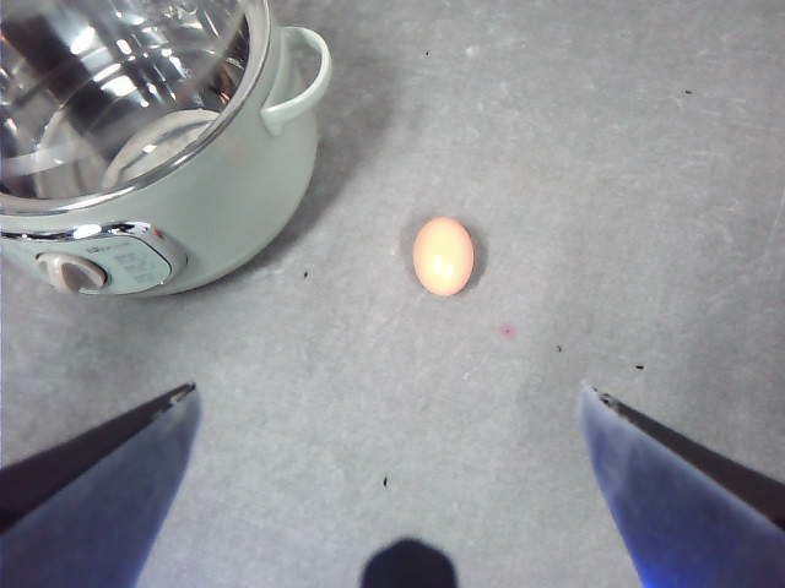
**Question:** Which side should I shove the lid from, left or right, so it slides out of the frame across the closer side edge?
**Answer:** Right.

**Question:** Tap the lid on its left side, camera view. Does the lid end up farther or closer, relative to the egg at (443,256)?
**Answer:** Closer.

